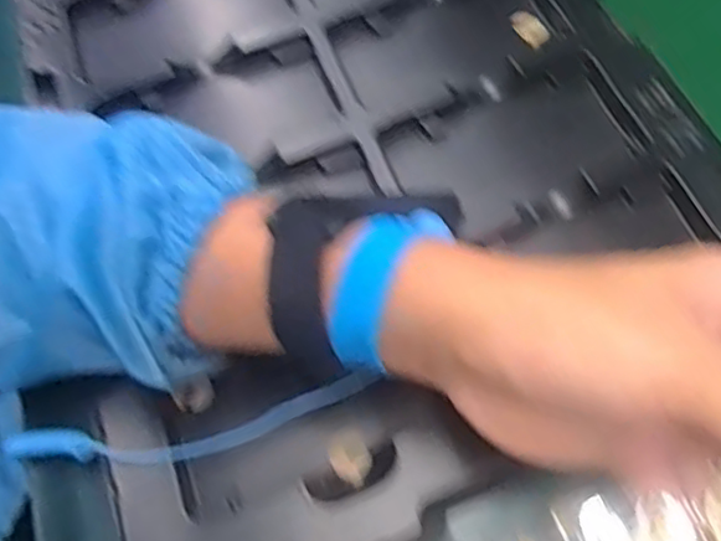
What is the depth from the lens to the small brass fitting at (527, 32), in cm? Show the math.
Opposite edges: (515, 12), (544, 44)
True size parallel to the image plane ≈ 2.6 cm
Size in pixels = sqrt((544 - 515)^2 + (44 - 12)^2) = 43 px
Focal length ≈ 750 px
Distance = focal length * true size / size in pixels = 750 * 2.6 / 43 = 45.3 cm
